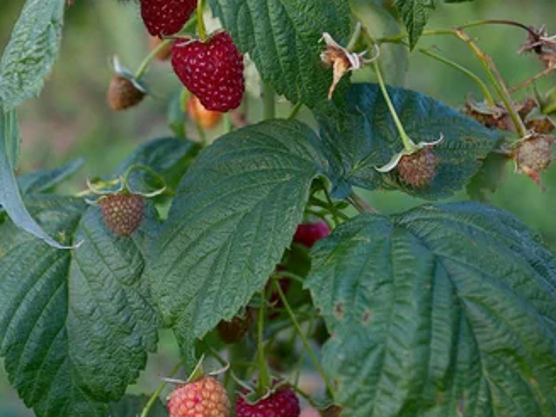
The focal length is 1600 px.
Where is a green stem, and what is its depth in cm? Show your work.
Pixel: (305, 341)
Edges: (276, 283), (334, 397)
Apparent size = √((334 − 276)² + (397 − 283)²) = 128 px
Real size ≈ 3.7 cm
Depth = focal length × real size / apparent size = 1600 × 3.7 / 128 = 46.2 cm
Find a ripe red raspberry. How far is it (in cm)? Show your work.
Pixel: (211, 70)
Edges: (186, 41), (238, 104)
Apparent size = √((238 − 186)² + (104 − 41)²) = 82 px
Real size ≈ 2.2 cm
Depth = focal length × real size / apparent size = 1600 × 2.2 / 82 = 42.9 cm
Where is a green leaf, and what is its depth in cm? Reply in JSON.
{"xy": [70, 317], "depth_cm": 44.0}
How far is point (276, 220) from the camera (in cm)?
41.2
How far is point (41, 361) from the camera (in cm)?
44.0
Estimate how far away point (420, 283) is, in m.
0.395
